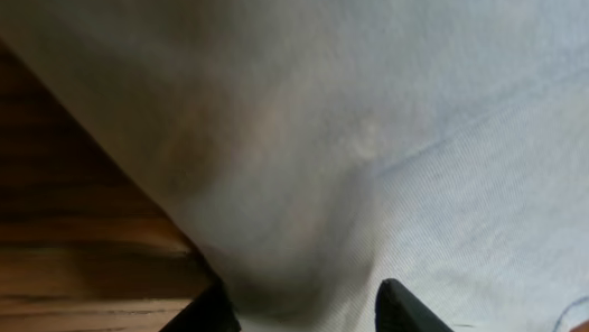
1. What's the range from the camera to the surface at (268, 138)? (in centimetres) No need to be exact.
roughly 8 cm
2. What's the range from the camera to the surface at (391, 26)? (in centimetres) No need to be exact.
roughly 8 cm
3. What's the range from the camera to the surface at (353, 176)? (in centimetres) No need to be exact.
roughly 10 cm
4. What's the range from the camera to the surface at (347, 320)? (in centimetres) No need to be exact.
roughly 11 cm
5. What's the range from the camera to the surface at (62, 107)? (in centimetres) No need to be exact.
roughly 7 cm
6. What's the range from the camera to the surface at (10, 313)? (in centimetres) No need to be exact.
roughly 8 cm
